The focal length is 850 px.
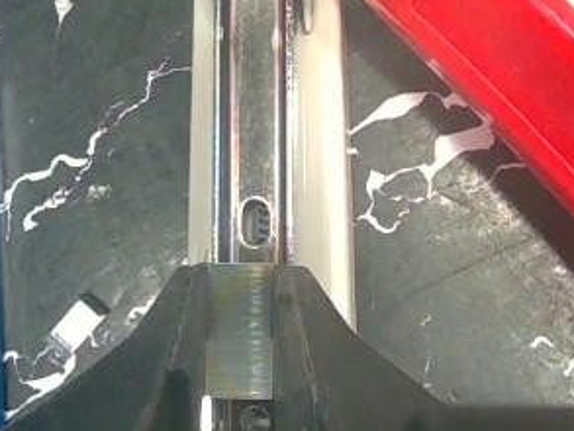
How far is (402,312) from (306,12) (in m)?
0.068

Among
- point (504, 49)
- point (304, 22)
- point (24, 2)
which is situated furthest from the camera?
point (24, 2)

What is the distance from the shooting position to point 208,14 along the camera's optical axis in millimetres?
181

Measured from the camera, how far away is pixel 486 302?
18.7cm

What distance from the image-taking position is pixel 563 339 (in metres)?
0.186

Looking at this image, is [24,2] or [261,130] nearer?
[261,130]

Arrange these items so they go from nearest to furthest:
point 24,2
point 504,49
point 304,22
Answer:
point 504,49, point 304,22, point 24,2

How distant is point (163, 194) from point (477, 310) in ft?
0.243

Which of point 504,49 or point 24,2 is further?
point 24,2

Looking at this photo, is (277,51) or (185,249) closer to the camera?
(277,51)

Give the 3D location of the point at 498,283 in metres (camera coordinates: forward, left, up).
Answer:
(0.187, -0.045, -0.014)

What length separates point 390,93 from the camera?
191mm

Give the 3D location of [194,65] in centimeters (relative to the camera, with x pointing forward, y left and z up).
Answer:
(18.5, 2.1, 3.3)

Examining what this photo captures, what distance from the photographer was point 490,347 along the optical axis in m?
0.187

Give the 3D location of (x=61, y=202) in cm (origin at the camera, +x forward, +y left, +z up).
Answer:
(19.7, 5.3, 0.3)

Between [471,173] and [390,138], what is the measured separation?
0.019 metres

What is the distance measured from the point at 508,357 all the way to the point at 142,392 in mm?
115

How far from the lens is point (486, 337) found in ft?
0.614

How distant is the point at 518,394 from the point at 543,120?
2.52 inches

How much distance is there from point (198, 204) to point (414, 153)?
0.161ft

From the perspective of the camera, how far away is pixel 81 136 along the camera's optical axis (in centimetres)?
19.7

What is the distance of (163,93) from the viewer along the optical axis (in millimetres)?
196

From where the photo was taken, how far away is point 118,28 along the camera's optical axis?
0.197 metres
